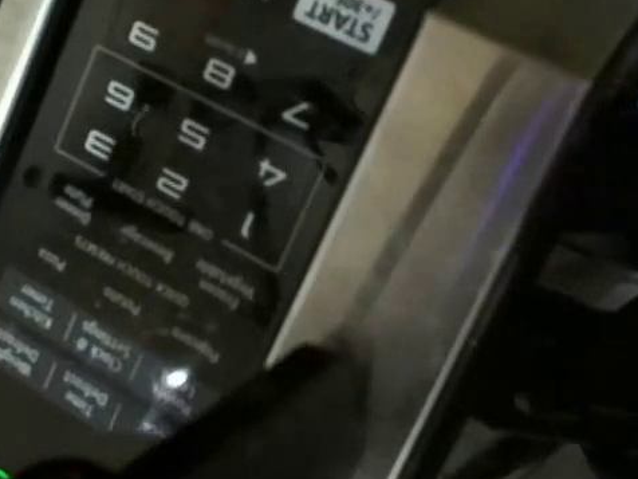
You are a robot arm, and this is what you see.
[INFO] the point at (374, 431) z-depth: 15.8 centimetres
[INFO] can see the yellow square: N
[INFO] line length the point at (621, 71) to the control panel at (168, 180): 10.0 centimetres
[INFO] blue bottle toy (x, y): blue bottle toy not visible
